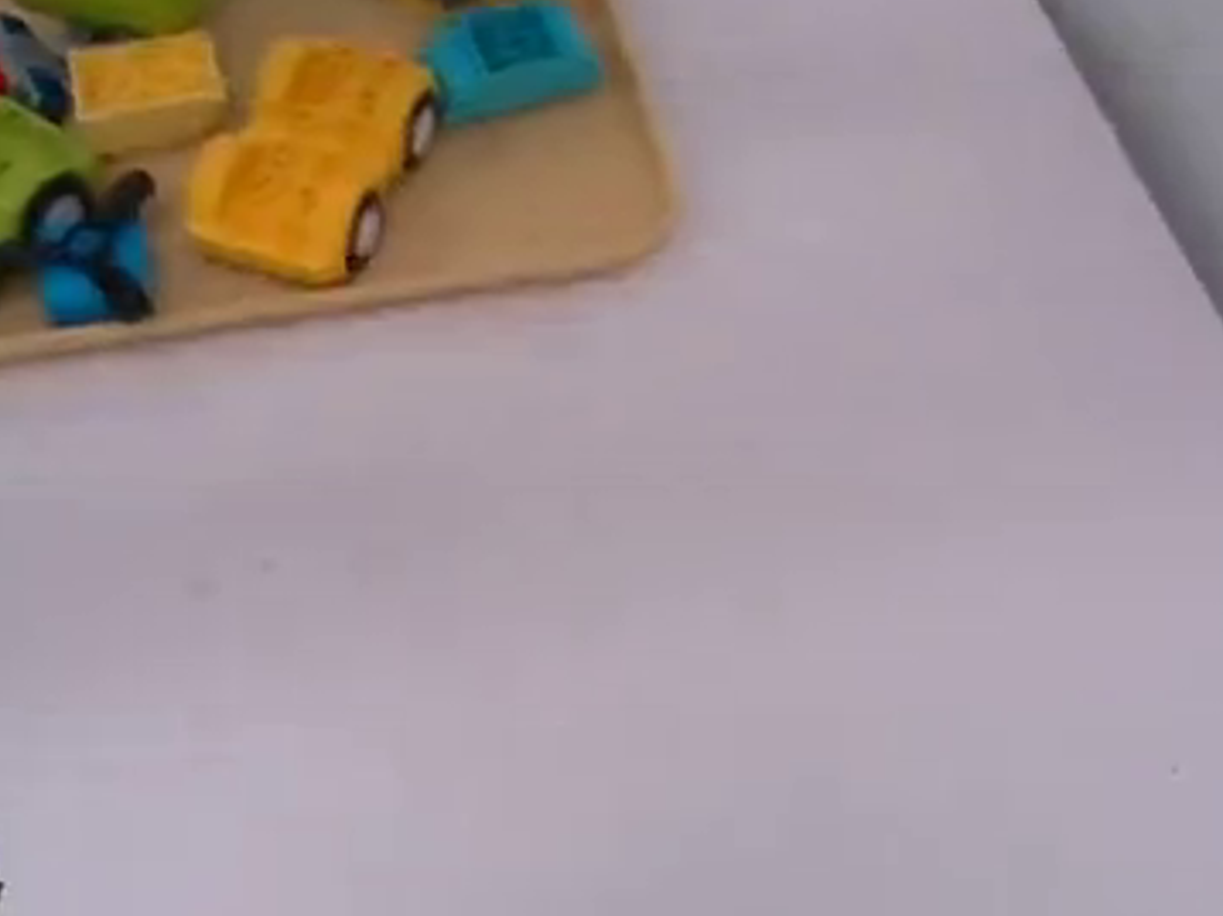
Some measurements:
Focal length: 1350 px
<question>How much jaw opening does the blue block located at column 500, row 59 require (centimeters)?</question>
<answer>6 cm</answer>
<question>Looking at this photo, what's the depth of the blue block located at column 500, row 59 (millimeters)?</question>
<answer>483 mm</answer>
